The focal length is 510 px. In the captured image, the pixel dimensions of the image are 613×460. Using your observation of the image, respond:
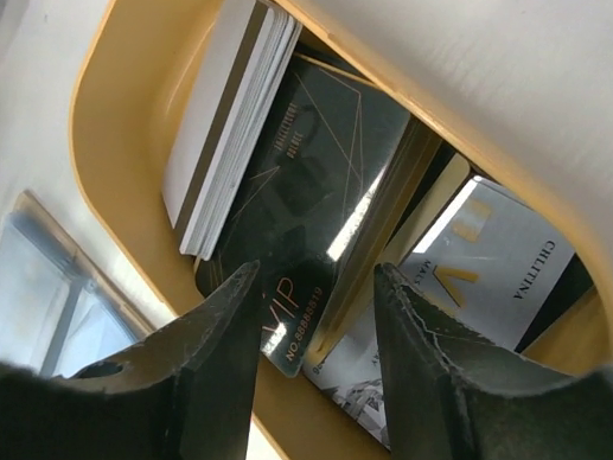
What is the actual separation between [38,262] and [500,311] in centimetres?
22.5

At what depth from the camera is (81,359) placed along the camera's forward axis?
258 mm

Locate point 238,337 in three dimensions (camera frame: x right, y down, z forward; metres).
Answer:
(-0.013, 0.022, 0.105)

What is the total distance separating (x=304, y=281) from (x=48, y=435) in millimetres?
111

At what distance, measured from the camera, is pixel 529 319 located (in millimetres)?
134

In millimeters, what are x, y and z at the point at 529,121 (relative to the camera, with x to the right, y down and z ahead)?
(65, -31, 145)

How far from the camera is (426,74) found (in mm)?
160

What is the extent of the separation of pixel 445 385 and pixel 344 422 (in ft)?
0.355

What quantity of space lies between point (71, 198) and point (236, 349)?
201 mm

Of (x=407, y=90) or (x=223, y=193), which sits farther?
(x=223, y=193)

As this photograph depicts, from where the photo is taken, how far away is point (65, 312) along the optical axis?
258 mm

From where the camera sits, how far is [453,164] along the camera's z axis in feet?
0.465

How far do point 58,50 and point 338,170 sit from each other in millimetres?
198

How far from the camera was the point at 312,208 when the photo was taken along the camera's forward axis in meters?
0.147

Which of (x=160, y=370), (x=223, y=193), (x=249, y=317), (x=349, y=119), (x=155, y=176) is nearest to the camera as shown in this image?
(x=160, y=370)

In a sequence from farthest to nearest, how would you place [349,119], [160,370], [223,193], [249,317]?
[223,193] > [349,119] > [249,317] > [160,370]

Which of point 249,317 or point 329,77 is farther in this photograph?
point 329,77

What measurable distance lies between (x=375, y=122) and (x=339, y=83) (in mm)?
17

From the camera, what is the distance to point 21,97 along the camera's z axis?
0.284 meters

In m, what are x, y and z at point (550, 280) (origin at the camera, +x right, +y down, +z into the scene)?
(0.063, 0.013, 0.131)

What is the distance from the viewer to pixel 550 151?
0.143m

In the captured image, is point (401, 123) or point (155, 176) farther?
point (155, 176)

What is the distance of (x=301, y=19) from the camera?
13.3 cm
